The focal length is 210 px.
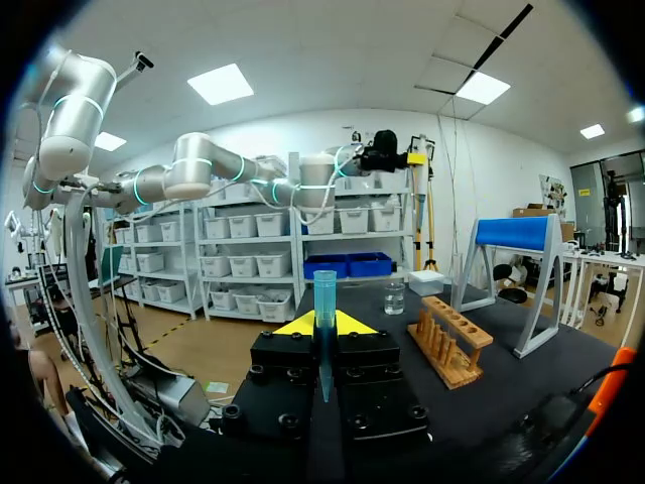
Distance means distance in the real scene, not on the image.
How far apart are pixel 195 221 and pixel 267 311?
1294 mm

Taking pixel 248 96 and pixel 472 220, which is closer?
pixel 248 96

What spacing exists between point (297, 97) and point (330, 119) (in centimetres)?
54.2

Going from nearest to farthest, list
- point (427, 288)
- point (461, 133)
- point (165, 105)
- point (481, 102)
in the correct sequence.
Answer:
point (427, 288)
point (165, 105)
point (481, 102)
point (461, 133)

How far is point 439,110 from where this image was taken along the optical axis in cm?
236.0

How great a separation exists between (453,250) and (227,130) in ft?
11.87

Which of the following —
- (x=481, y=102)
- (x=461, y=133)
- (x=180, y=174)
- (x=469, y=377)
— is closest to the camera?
(x=469, y=377)

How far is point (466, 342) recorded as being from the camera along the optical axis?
34.9cm

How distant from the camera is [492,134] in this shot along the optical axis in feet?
8.03

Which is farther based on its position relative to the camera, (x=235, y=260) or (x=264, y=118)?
(x=264, y=118)

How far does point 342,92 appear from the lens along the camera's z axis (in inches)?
84.66

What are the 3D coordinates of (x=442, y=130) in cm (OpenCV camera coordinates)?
(168.5, -151.7, 248.5)

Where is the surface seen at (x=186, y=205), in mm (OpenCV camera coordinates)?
(-1692, -362, 2158)

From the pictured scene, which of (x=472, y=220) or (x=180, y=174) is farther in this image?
(x=472, y=220)

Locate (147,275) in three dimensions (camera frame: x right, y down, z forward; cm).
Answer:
(-249.0, 56.5, 213.4)

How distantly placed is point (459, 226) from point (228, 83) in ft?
10.94

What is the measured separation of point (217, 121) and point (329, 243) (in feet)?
7.87

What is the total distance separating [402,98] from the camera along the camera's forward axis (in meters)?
2.21

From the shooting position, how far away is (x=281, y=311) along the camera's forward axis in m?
1.93

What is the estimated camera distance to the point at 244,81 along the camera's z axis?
1.69 meters

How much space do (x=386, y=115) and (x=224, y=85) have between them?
6.893 feet

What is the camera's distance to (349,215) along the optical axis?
194.4cm

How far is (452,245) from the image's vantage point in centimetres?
250.8
